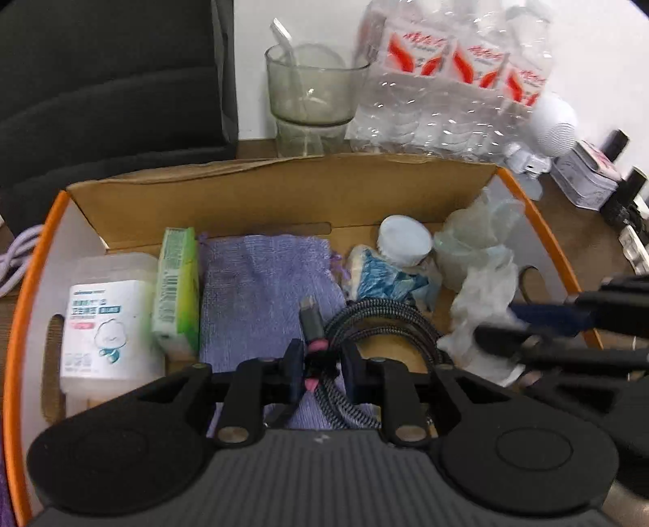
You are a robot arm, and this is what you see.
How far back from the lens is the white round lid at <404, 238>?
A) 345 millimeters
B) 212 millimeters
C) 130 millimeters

B

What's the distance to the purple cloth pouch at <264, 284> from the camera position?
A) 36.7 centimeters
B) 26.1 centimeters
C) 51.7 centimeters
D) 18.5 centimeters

D

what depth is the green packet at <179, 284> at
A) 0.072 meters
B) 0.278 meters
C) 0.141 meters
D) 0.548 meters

C

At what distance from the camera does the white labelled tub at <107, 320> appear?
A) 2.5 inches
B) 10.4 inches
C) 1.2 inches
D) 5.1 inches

D

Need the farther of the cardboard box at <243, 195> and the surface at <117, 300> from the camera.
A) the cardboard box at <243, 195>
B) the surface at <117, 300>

A

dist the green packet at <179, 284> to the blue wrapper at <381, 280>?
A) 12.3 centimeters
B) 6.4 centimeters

A

